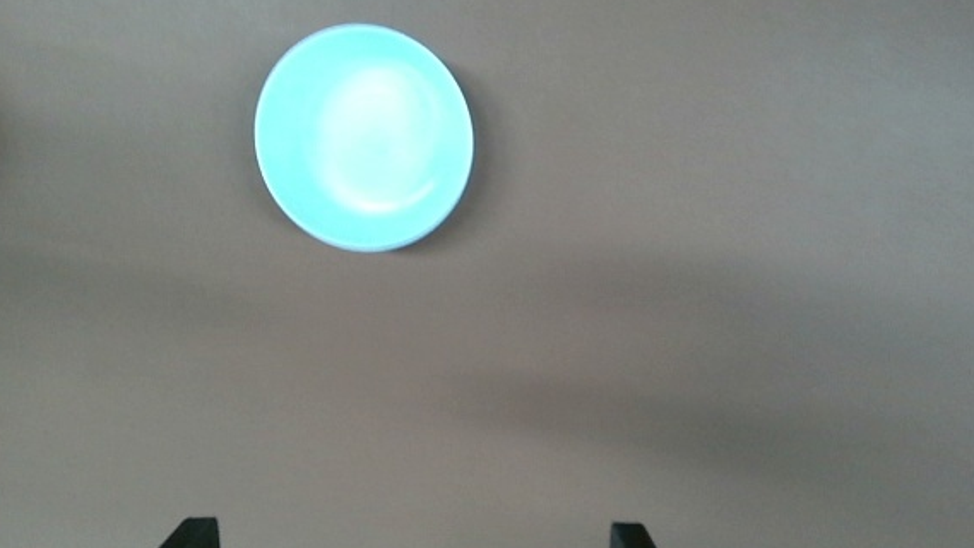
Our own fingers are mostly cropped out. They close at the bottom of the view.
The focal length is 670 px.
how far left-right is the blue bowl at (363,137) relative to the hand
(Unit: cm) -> That's 4.8 cm to the left.
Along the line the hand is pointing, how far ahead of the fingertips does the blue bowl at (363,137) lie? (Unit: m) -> Approx. 0.251 m.
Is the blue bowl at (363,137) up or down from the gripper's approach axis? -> Go up.
